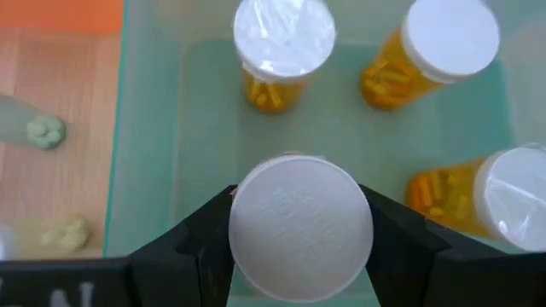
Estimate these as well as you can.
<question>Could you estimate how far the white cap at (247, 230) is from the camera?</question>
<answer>I'd estimate 8.4 cm.</answer>
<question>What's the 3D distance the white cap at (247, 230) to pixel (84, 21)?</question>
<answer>Roughly 18.3 cm in a straight line.</answer>
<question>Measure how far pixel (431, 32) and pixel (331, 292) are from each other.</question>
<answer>roughly 12.3 cm</answer>
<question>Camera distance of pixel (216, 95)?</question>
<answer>Roughly 18.3 cm.</answer>
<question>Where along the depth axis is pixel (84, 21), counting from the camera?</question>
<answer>17.6 cm.</answer>
